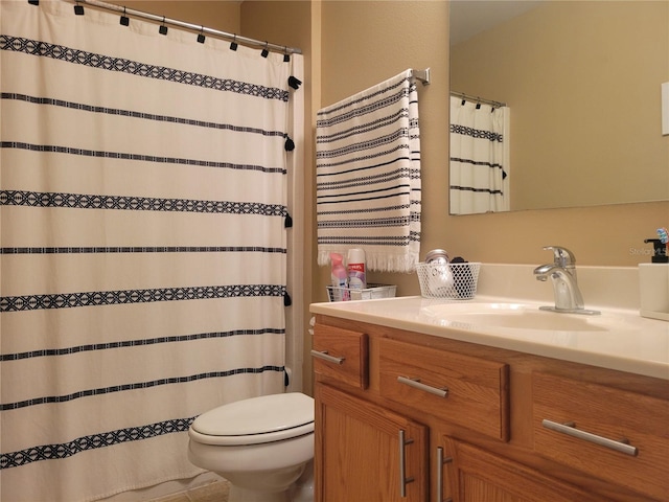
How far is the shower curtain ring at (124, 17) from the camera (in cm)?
178.5
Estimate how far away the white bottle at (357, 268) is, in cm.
166.0
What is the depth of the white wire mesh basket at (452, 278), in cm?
135.4
